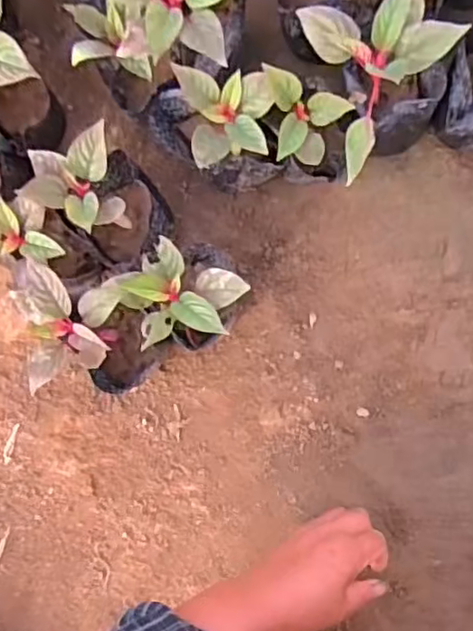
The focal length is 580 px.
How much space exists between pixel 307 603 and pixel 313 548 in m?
0.043

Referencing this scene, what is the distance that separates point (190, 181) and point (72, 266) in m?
0.125

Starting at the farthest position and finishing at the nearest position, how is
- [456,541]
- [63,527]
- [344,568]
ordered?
[63,527] → [456,541] → [344,568]

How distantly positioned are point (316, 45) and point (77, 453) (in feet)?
1.259

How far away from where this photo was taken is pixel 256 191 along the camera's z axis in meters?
0.539

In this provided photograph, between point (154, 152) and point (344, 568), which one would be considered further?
point (154, 152)

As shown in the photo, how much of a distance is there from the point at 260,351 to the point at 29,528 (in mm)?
274

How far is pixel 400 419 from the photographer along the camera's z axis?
0.507m

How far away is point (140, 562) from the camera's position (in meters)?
0.539

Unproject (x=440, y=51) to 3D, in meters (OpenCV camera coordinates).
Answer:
(0.132, -0.163, 0.388)

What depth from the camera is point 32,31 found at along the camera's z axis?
0.572m

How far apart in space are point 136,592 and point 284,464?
19.3cm

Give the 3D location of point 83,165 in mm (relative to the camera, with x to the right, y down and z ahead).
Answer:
(-101, -98, 457)

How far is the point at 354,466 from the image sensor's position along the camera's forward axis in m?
0.509

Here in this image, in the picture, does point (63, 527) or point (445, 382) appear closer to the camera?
point (445, 382)

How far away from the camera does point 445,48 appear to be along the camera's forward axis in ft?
1.268

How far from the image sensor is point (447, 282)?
0.505 meters

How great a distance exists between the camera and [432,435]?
1.647 ft

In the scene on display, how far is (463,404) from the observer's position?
0.496 metres

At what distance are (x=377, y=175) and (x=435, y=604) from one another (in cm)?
39.7

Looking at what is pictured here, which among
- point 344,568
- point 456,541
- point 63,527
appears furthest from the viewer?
point 63,527

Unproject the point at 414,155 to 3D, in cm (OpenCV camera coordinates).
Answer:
(15.5, -13.3, 51.2)
